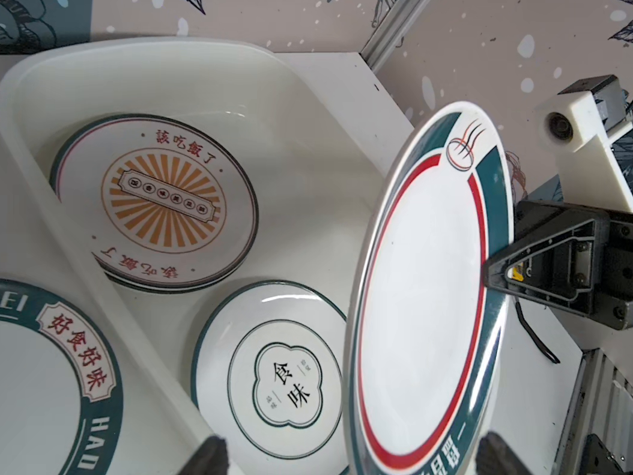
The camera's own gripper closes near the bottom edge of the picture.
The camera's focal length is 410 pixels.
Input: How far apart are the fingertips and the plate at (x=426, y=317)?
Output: 0.122 meters.
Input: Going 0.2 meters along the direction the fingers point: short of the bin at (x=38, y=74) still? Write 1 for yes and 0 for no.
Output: 1
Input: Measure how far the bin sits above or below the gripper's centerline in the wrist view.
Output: 0.042 meters up.
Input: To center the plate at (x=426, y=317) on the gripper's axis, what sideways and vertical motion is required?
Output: 0.040 meters right, then 0.049 meters down.
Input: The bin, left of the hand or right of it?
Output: Left.
